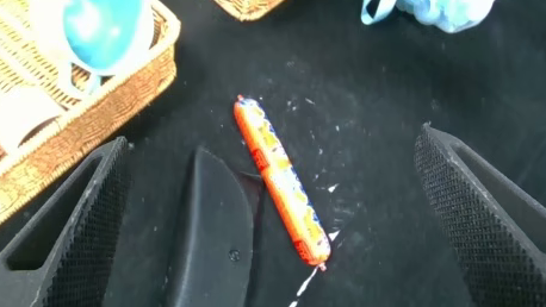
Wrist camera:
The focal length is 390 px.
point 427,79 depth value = 46.1 cm
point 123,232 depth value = 31.1 cm
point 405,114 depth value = 43.2 cm
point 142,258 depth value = 30.6 cm
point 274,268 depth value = 32.9 cm
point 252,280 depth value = 32.0 cm
